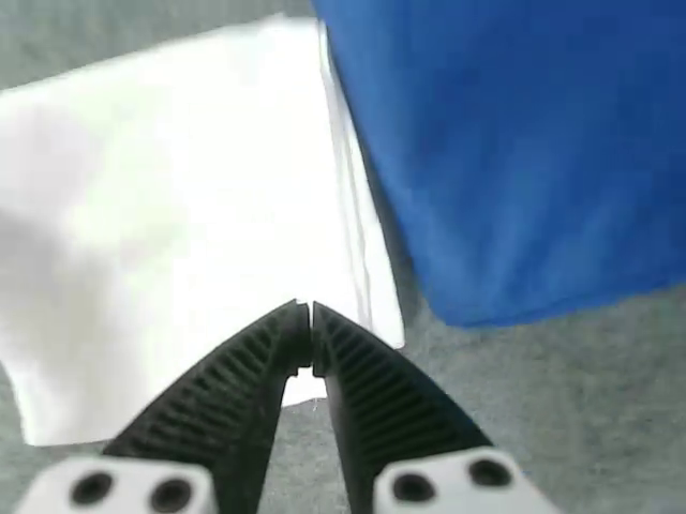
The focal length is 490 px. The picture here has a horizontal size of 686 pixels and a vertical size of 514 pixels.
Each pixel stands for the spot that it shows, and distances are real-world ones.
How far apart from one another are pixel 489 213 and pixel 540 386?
0.094 metres

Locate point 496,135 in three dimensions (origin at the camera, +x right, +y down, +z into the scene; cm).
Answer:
(5.1, -3.7, 15.5)

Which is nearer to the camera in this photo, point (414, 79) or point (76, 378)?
point (414, 79)

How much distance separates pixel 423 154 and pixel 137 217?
11.5 centimetres

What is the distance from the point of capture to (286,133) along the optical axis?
18.0 cm

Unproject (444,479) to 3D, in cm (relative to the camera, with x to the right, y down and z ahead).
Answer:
(1.6, 3.5, 7.5)

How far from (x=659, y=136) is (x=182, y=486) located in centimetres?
16.1

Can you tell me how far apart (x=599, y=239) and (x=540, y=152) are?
3.2cm

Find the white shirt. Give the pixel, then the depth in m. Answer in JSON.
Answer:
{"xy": [161, 213], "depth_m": 0.193}

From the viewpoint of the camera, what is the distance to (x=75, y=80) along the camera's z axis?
0.180m

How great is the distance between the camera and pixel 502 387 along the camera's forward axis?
210 mm

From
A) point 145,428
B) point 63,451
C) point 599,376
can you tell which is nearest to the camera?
point 145,428

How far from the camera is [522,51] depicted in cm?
15.1

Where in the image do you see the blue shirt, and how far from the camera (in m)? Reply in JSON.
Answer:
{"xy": [504, 150], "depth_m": 0.155}

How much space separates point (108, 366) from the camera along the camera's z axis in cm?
21.6

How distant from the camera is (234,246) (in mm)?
196

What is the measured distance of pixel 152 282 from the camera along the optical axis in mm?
203

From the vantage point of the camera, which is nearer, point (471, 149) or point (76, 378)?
point (471, 149)

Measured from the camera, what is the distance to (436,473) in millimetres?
76
